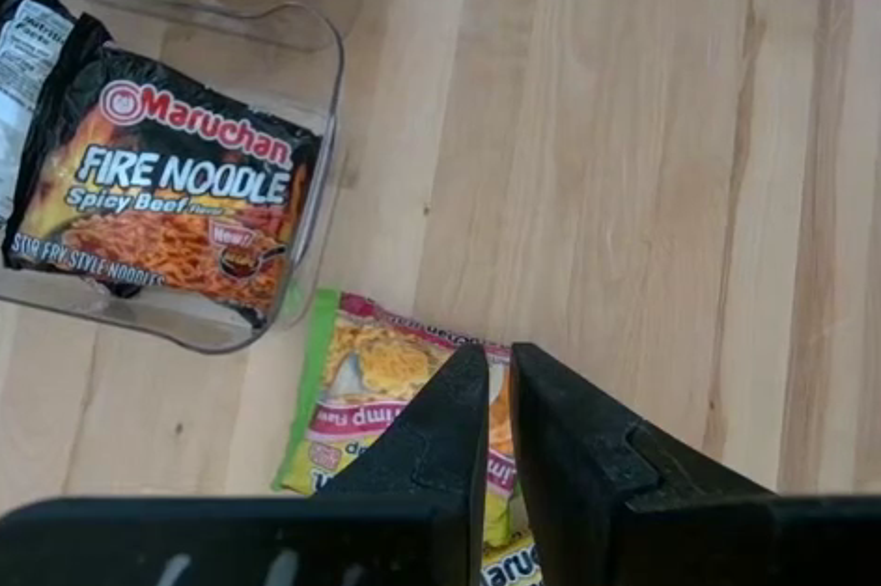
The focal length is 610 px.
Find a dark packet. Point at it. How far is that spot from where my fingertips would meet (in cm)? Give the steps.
Where the fingertips would meet: at (499, 374), depth: about 11.0 cm
Dark packet: at (170, 176), depth: about 31.2 cm
Forward = object depth - fingertip depth = 31.2 - 11.0 = 20.2 cm
Right of the fingertips: about -15.2 cm
Down from the fingertips: about -6.7 cm
Total distance = sqrt(forward^2 + right^2 + down^2) = sqrt(20.2^2 + (-15.2)^2 + (-6.7)^2) = 26.2 cm
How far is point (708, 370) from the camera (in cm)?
36.8
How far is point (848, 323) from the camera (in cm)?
37.4
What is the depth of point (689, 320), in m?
0.371
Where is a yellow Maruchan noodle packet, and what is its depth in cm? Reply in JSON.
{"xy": [377, 353], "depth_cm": 33.6}
